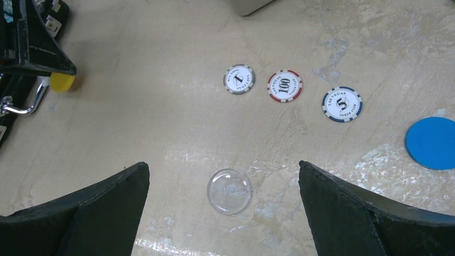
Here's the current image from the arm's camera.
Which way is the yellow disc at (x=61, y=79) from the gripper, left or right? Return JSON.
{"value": "left"}

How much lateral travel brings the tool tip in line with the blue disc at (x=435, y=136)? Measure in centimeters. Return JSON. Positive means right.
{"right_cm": 20.1}

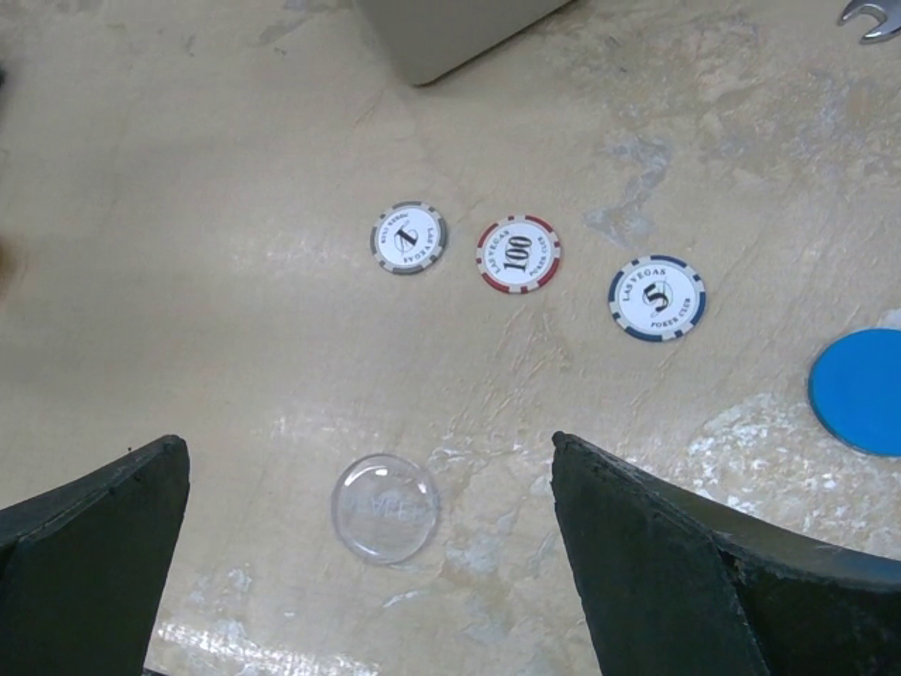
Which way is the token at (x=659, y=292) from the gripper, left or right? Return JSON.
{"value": "right"}

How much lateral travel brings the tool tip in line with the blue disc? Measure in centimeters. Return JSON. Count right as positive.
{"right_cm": 20.1}

